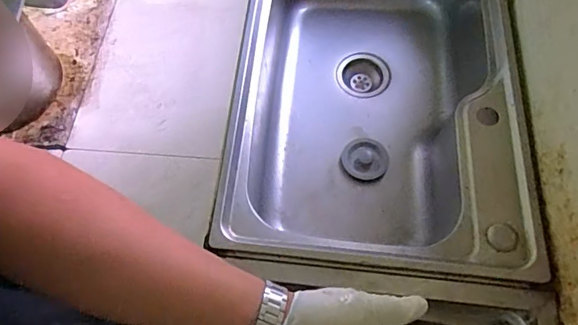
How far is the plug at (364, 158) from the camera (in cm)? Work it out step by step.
Endpoints: (339, 160), (389, 160)
Physical span ≈ 9.3 cm
Apparent span = 389 - 339 = 50 px
Focal length ≈ 470 px
Distance from the camera = focal length * physical span / apparent span = 470 * 9.3 / 50 = 87.4 cm
